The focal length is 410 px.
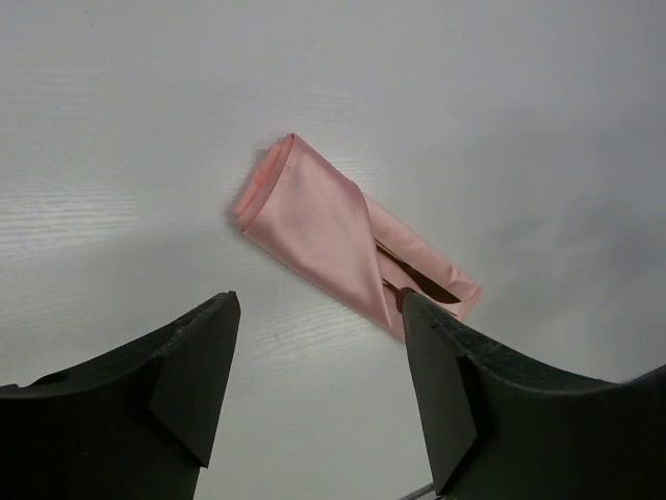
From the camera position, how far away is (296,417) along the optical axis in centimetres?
34.0

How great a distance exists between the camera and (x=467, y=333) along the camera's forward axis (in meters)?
0.10

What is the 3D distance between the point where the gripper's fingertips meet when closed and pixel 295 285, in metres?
0.19

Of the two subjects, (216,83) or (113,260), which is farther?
(216,83)

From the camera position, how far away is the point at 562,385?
0.208 feet

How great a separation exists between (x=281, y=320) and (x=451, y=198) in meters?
0.21

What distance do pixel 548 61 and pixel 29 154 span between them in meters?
0.51

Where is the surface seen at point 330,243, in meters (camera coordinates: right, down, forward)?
(-0.004, -0.010, 0.325)

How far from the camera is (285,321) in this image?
13.11 inches

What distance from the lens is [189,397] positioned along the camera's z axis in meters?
0.10

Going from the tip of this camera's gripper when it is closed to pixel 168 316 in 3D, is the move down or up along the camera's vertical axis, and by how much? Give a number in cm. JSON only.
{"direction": "down", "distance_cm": 2.7}

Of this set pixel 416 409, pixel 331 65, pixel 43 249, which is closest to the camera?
pixel 43 249

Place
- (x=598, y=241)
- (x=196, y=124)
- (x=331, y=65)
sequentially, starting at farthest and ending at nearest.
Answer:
(x=598, y=241), (x=331, y=65), (x=196, y=124)

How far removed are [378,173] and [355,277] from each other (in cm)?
9.9

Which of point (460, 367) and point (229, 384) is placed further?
point (229, 384)

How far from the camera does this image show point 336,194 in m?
0.32

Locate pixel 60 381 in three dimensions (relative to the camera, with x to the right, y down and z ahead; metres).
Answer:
(-0.049, 0.023, 0.072)

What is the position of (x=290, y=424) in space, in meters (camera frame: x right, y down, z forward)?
(-0.038, 0.140, 0.338)

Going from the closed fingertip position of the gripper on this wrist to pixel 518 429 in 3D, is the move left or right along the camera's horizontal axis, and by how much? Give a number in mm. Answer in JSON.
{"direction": "right", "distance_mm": 32}

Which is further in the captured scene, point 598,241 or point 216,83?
point 598,241

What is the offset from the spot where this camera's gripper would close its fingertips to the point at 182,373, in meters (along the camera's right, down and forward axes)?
(-0.031, 0.012, -0.053)

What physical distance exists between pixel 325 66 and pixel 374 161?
0.09 metres

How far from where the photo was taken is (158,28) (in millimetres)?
280

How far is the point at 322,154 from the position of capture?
34.1 cm

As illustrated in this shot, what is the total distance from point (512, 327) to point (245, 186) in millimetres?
332

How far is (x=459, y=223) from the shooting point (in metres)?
0.41

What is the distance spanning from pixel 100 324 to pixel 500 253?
38.0cm
